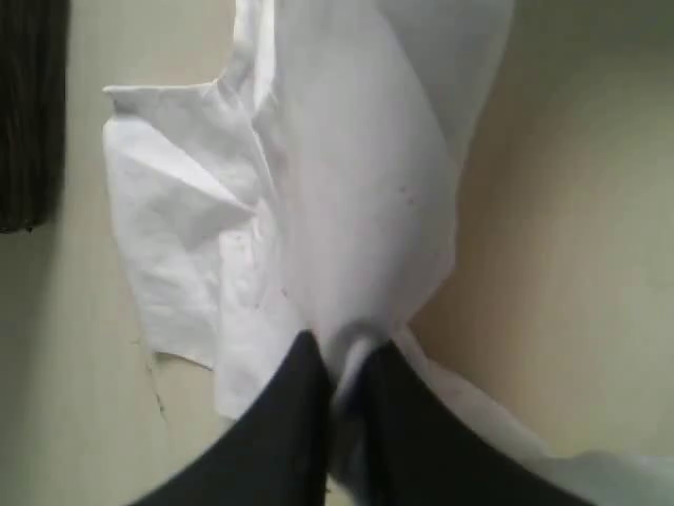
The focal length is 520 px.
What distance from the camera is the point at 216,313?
1.076 ft

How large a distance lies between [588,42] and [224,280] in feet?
0.741

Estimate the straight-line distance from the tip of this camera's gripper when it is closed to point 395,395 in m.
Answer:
0.035

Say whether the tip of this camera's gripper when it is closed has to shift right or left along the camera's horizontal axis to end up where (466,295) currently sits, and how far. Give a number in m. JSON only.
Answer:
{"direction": "right", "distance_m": 0.064}

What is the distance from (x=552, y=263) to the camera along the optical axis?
0.240 meters

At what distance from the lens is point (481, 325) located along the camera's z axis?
0.260 m

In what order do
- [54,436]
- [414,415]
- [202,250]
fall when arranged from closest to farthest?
[414,415] → [202,250] → [54,436]

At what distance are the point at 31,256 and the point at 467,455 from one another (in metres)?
0.421

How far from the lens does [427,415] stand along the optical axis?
80 mm

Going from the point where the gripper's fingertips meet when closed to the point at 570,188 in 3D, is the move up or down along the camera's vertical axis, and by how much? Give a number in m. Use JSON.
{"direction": "up", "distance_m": 0.050}

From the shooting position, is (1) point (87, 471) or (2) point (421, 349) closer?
(2) point (421, 349)

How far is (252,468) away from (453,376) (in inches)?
8.62

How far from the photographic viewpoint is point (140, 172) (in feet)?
1.066

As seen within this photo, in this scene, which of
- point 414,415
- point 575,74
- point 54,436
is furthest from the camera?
point 54,436

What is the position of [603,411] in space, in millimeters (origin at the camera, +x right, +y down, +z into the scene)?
(124, 84, 242)

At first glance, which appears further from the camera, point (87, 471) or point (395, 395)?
point (87, 471)

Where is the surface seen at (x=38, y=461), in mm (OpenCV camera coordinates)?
(-252, 197, 445)

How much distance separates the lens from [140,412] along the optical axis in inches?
14.98

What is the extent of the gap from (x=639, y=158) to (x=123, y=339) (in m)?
0.338

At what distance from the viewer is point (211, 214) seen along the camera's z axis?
1.028ft

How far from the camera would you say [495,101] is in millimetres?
240

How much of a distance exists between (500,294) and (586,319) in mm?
38

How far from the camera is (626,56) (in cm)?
21.6

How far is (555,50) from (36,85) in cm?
31.5

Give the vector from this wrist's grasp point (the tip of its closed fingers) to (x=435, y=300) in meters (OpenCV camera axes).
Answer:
(0.050, 0.005, 0.149)

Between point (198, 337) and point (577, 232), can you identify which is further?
point (198, 337)

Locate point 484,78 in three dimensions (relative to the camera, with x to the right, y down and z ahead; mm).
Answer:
(68, -69, 238)
